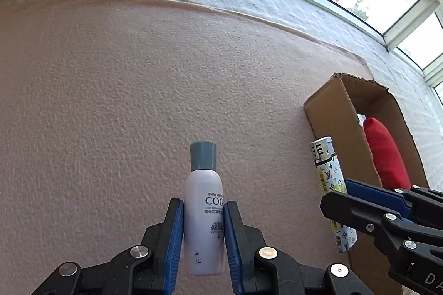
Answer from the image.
[request] If I'm looking through this camera, how far away is the patterned lighter at x=330, y=173?
[reply] 139 millimeters
[request] How much is the width of the white bottle at x=203, y=220?
[reply] 19 millimeters
[request] What distance separates the white bottle at x=203, y=220 from the camera?
[reply] 109 millimeters
[request] How far back from the lens is the cardboard box at x=329, y=113?
[reply] 230 millimeters
